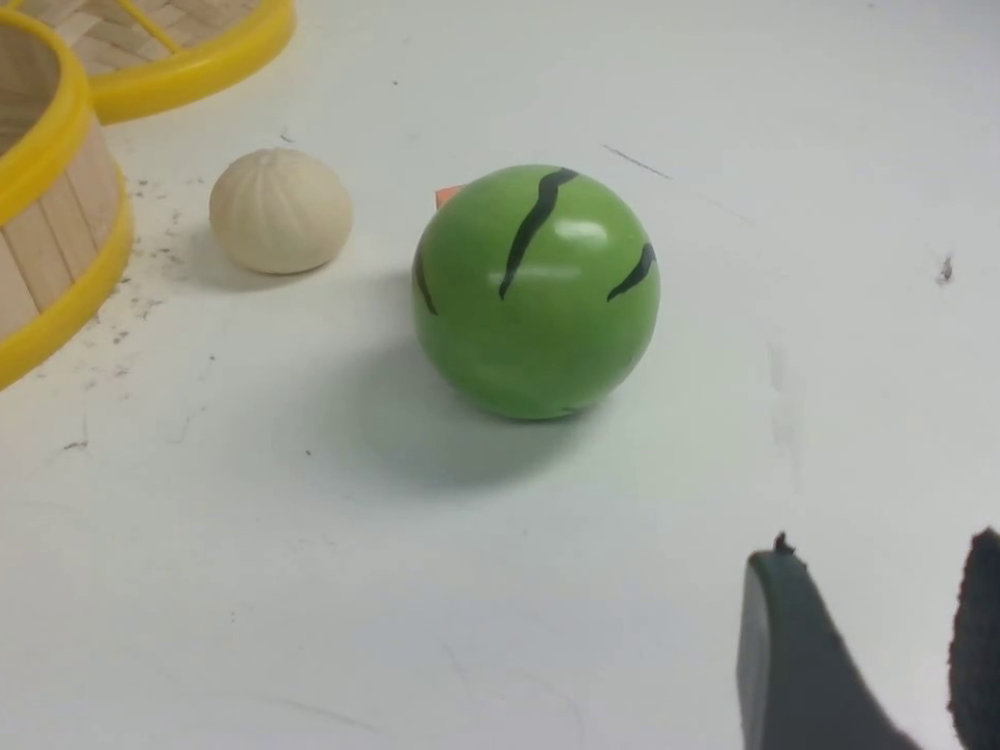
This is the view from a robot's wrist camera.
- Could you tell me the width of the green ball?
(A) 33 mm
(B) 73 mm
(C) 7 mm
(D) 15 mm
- (B) 73 mm
